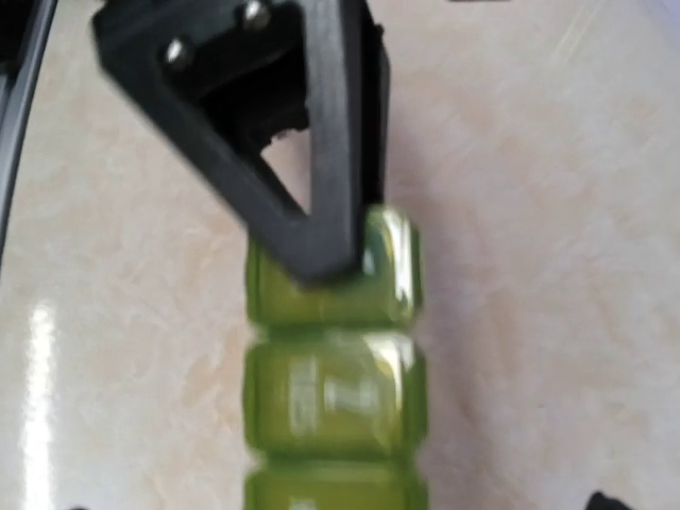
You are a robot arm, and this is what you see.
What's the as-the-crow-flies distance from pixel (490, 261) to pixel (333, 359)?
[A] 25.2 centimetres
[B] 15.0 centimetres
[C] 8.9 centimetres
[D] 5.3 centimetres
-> [A] 25.2 centimetres
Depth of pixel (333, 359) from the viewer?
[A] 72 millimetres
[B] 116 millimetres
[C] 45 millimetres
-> [B] 116 millimetres
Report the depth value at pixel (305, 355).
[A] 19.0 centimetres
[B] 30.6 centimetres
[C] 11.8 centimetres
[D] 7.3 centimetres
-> [C] 11.8 centimetres
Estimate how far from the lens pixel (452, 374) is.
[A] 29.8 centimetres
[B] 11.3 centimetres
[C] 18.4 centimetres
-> [A] 29.8 centimetres
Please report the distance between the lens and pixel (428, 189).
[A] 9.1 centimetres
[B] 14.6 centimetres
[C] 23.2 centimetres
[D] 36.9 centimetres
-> [D] 36.9 centimetres
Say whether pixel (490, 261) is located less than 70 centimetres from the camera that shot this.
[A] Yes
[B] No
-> [A] Yes
